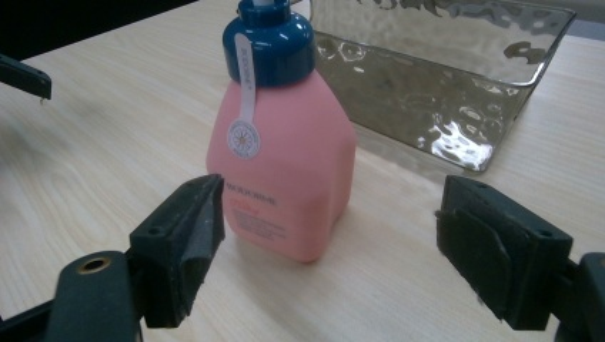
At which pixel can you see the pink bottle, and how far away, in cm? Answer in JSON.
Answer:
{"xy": [281, 153], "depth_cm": 13.4}

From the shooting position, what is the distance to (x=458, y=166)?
24.0cm

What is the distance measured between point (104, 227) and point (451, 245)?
0.228 meters

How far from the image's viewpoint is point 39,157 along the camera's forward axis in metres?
0.281

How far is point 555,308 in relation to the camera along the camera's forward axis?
6.6 cm

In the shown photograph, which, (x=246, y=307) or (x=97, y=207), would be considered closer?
(x=246, y=307)

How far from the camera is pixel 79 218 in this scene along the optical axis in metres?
0.229

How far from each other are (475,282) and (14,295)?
25.2cm

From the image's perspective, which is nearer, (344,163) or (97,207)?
(344,163)

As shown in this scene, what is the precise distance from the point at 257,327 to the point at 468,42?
0.335 metres

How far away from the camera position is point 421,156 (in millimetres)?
253

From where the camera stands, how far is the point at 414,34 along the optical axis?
354 millimetres

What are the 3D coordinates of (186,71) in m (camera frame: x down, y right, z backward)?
(-0.124, -0.143, -0.382)

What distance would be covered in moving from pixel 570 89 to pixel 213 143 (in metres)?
0.362

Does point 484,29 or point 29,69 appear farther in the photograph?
point 484,29

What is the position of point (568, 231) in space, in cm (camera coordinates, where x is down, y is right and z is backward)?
(3.9, 17.3, -19.9)

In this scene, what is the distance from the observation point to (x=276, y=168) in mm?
138

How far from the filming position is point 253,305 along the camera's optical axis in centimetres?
17.7
